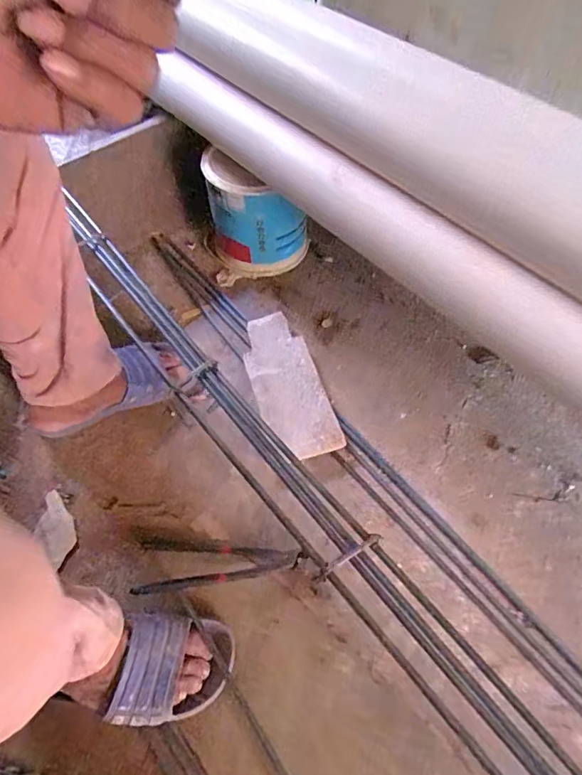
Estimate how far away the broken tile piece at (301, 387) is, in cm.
72.3
